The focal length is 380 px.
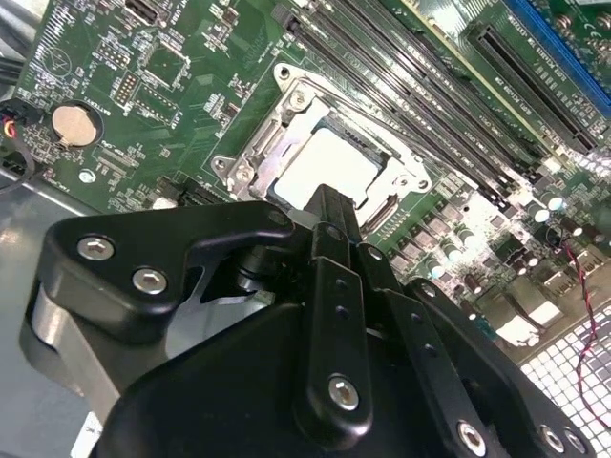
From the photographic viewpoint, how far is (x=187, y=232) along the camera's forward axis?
3.46 inches

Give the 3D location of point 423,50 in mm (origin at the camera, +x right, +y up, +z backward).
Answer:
(56, 82, -175)

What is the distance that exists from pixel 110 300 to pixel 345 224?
9.1cm

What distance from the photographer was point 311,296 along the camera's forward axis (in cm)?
8.6

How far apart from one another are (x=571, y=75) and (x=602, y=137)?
4.4cm

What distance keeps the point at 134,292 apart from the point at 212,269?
3.1 cm

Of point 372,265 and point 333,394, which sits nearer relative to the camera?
point 333,394

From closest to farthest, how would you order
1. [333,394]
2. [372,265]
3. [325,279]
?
[333,394] < [325,279] < [372,265]

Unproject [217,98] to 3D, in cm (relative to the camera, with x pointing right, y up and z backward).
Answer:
(-4.2, 6.3, -18.4)

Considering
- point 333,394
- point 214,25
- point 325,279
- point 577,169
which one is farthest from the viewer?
point 577,169

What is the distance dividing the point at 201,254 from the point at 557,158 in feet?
0.574

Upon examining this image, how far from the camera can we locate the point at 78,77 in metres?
0.177

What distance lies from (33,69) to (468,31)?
7.99 inches

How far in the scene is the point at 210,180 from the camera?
0.672ft

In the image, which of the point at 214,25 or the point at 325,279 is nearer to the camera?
the point at 325,279

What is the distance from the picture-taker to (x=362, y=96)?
0.611 ft

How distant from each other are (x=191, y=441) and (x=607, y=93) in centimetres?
22.4

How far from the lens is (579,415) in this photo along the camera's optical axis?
195 mm

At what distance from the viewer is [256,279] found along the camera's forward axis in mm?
109

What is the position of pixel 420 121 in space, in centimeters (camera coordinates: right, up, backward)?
(6.0, 5.4, -19.3)

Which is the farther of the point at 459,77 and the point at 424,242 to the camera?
the point at 424,242

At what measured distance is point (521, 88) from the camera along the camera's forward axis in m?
0.184

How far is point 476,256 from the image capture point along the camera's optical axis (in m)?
0.237
